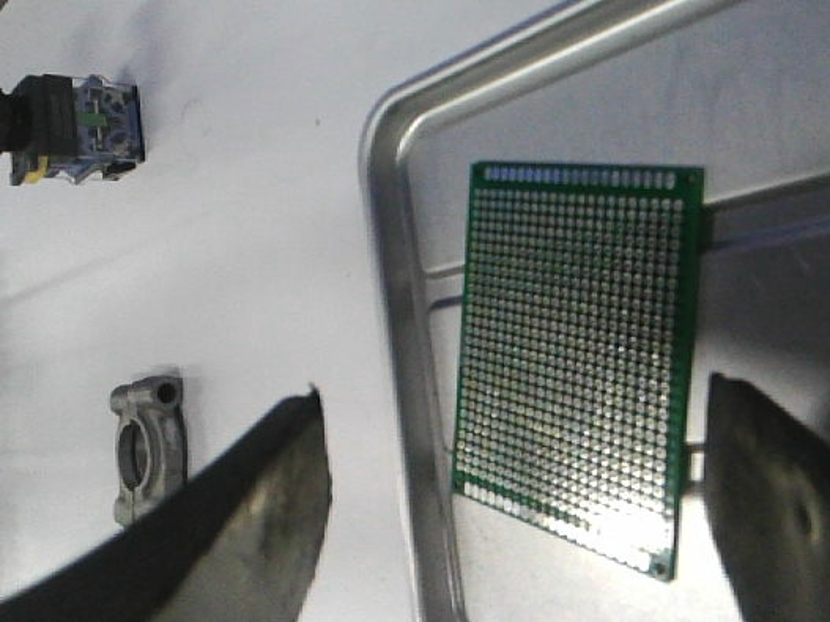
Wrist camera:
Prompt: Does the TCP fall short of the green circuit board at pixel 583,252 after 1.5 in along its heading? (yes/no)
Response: yes

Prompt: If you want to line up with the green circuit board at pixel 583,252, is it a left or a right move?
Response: right

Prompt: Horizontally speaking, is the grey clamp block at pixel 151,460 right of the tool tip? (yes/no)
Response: no

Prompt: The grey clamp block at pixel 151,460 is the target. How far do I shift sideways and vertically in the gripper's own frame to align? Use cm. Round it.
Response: left by 13 and down by 10

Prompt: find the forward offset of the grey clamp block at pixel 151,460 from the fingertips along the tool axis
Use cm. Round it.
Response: 13

